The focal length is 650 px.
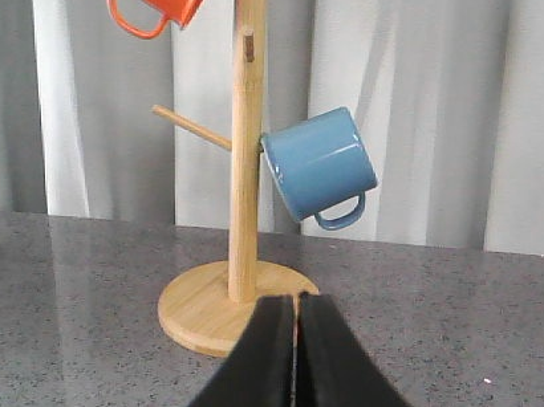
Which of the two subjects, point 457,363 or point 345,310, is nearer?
point 457,363

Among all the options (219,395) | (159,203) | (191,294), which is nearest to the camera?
(219,395)

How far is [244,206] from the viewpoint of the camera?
1.609 ft

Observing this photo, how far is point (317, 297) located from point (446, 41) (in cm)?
51.6

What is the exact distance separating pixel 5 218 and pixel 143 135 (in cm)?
16.3

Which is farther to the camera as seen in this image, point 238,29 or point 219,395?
point 238,29

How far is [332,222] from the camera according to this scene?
51.0 cm

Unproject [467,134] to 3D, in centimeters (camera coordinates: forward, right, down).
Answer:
(62.2, 19.0, -6.7)

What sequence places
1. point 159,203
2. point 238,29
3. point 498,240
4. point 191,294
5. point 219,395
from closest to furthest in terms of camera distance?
point 219,395 → point 238,29 → point 191,294 → point 498,240 → point 159,203

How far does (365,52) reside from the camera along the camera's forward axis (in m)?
0.58

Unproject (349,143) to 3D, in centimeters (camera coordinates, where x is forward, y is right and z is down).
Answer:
(45.8, 5.5, -4.2)

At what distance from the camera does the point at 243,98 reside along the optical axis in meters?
0.46

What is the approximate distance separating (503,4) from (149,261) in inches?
15.56

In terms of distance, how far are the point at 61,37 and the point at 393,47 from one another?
12.31 inches

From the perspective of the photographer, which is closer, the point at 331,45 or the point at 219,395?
the point at 219,395

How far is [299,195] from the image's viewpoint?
45.7 cm

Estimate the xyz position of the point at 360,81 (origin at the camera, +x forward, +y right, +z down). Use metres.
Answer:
(0.592, 0.081, -0.112)

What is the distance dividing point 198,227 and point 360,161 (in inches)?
10.73

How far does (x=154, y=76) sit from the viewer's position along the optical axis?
67.4 cm

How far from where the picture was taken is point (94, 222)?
2.239 feet

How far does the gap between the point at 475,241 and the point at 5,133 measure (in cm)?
50.4

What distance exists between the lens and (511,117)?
0.59 m

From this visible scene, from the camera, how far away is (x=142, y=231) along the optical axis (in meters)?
0.67
